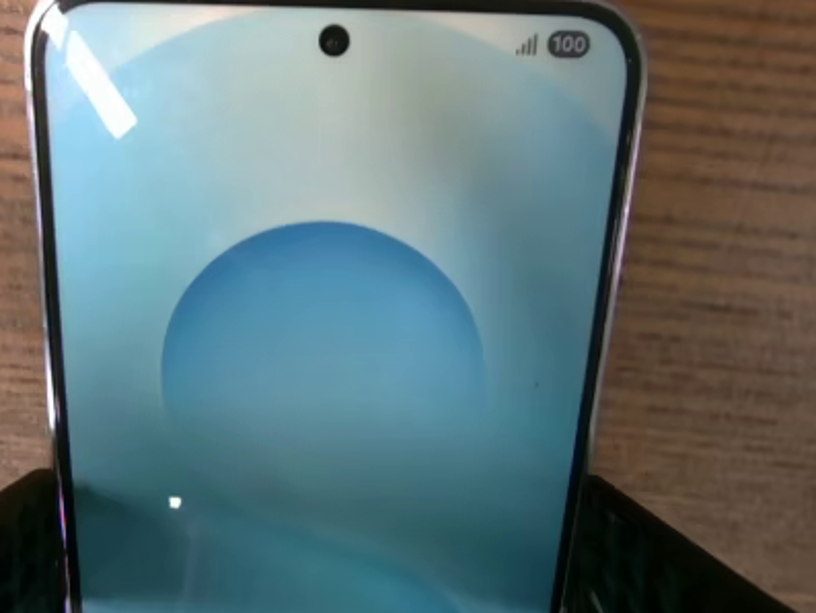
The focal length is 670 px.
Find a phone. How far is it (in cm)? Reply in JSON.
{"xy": [334, 157], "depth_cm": 7.6}
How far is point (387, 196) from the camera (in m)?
0.078
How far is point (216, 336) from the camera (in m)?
0.081
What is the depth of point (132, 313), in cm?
8.0
